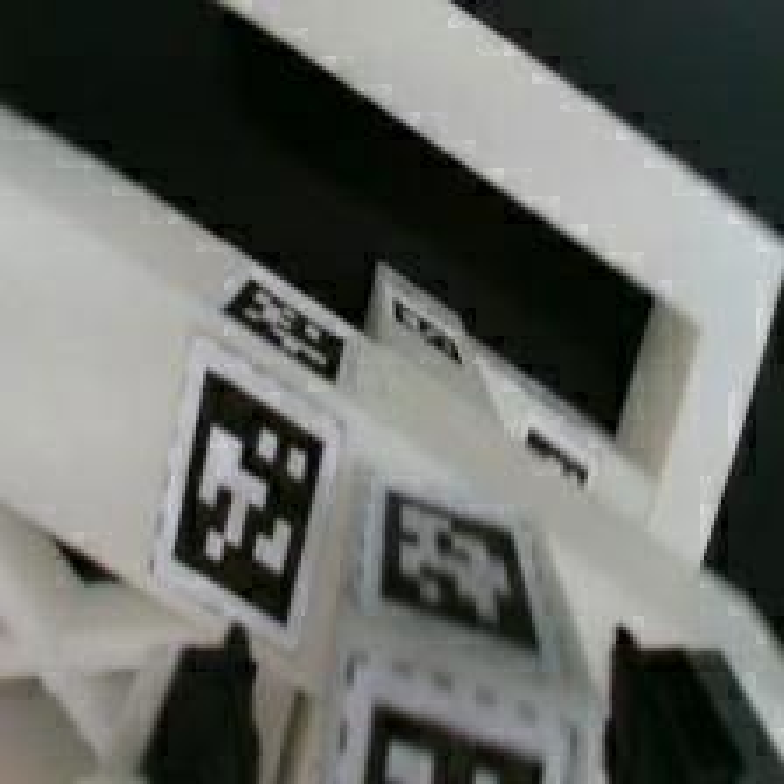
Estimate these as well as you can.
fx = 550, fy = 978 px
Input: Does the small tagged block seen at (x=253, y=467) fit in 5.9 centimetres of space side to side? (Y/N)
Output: Y
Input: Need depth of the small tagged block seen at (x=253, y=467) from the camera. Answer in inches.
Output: 3.7 inches
